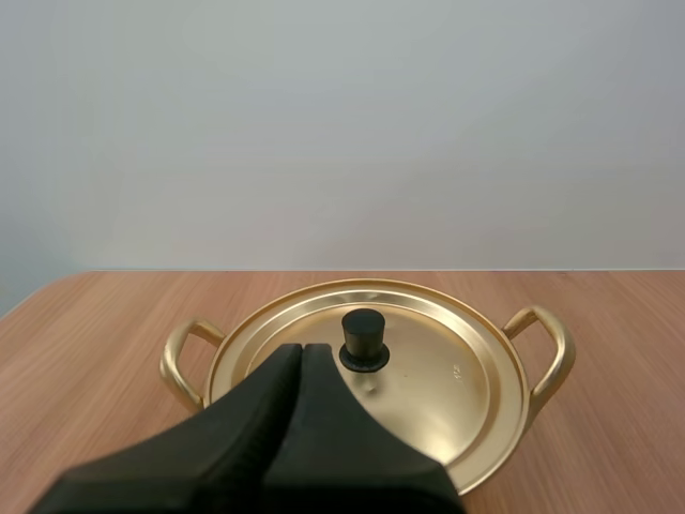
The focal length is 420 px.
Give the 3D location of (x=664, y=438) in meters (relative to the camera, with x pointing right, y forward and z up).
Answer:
(0.197, 0.259, -0.114)

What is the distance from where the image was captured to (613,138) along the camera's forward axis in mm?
368

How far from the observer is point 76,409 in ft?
0.96

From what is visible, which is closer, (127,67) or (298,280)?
(127,67)

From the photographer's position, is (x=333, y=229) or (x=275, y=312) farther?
(x=333, y=229)

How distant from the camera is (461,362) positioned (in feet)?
0.76

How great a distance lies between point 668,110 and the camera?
0.35 metres

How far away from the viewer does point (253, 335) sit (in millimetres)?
256

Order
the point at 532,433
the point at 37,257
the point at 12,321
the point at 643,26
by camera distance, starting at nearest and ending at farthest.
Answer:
the point at 532,433 → the point at 643,26 → the point at 12,321 → the point at 37,257

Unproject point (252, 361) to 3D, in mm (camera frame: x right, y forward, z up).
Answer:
(-57, 242, -61)

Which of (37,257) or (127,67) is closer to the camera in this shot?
(127,67)

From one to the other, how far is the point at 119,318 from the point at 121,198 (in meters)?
0.12

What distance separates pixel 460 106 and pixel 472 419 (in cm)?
26.5

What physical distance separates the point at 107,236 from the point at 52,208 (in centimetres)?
5.8

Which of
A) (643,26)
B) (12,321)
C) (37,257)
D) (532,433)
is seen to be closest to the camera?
(532,433)

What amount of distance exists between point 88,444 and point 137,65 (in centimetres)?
29.7

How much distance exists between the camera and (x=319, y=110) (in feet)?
1.20

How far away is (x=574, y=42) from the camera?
1.082 ft

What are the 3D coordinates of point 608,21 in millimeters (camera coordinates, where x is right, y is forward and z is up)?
(202, 322, 183)

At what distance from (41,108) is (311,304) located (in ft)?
1.04

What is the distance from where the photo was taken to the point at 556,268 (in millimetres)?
441

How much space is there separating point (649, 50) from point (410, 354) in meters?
0.32

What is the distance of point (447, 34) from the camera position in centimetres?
33.0
